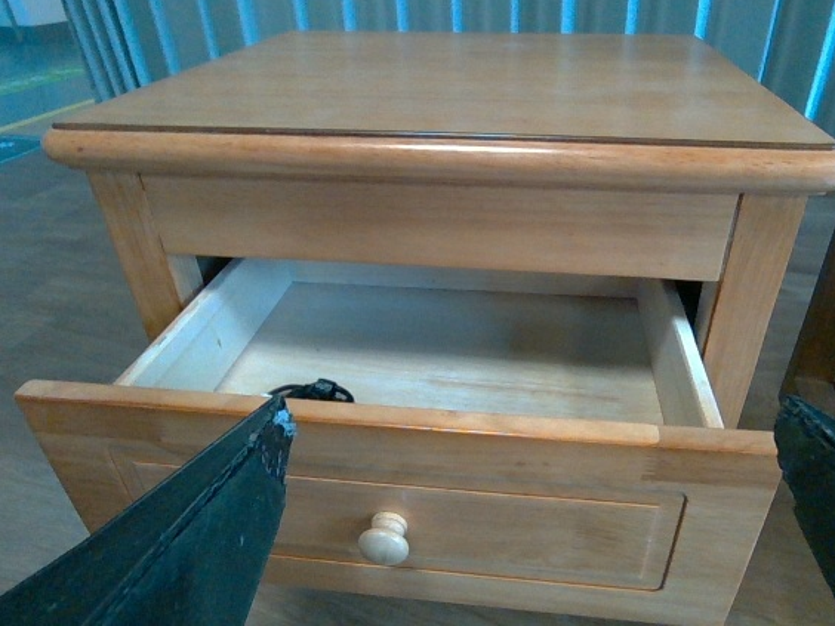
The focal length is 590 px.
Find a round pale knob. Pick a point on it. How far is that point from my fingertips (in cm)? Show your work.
Where the fingertips would meet: at (520, 410), depth: about 10.0 cm
Round pale knob: at (382, 543), depth: about 28.6 cm
Forward = object depth - fingertip depth = 28.6 - 10.0 = 18.6 cm
Right of the fingertips: about -5.3 cm
Down from the fingertips: about 10.7 cm
Straight-line distance = sqrt(forward^2 + right^2 + down^2) = sqrt(18.6^2 + (-5.3)^2 + 10.7^2) = 22.1 cm
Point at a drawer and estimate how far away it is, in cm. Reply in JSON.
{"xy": [535, 419], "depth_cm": 27.0}
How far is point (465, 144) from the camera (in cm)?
32.9
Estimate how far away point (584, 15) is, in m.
1.468
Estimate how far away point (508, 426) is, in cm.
26.5
